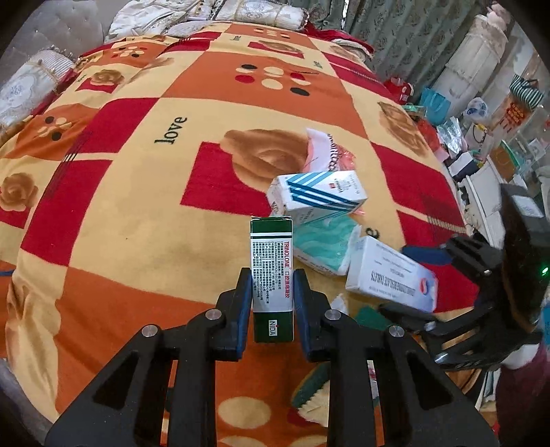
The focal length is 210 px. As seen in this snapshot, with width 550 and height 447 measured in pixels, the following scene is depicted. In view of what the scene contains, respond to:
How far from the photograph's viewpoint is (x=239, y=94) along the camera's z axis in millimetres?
282

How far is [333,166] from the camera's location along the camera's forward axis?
0.627 feet

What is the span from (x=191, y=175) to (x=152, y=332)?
0.540 feet

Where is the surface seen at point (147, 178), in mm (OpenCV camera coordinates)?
(-125, -46, 184)

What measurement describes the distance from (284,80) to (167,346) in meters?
0.426

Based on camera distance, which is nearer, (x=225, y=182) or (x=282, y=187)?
(x=282, y=187)

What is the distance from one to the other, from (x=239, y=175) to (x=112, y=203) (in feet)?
0.438

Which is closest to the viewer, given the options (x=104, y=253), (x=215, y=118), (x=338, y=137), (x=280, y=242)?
(x=280, y=242)

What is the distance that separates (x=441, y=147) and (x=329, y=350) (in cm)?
215.5

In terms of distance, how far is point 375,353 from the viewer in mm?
63

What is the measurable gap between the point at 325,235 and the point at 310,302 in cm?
9.0

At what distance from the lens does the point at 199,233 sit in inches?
6.79

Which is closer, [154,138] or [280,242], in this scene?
[280,242]

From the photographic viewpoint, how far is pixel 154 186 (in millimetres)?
182

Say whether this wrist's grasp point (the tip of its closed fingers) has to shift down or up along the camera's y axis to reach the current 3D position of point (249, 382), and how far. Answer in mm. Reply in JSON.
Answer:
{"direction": "down", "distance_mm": 82}

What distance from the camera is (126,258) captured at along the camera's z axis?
0.146 meters

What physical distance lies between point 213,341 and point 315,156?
19.5 centimetres

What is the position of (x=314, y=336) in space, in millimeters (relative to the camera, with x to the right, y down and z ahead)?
(16, 42, 71)

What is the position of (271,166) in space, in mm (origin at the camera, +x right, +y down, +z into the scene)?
(-1, -62, 223)

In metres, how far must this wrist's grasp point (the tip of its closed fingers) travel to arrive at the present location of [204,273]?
0.060

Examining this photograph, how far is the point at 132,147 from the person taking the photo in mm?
196

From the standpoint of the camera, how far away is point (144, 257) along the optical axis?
0.151 meters

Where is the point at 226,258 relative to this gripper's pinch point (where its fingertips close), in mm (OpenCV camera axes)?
(-37, -8, 38)

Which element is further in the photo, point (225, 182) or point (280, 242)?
point (225, 182)

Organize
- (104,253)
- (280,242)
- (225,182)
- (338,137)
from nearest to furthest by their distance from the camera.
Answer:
(280,242), (104,253), (225,182), (338,137)

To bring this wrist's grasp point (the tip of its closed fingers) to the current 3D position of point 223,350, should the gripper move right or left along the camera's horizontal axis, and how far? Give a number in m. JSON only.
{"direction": "left", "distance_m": 0.017}

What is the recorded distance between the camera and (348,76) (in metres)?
0.451
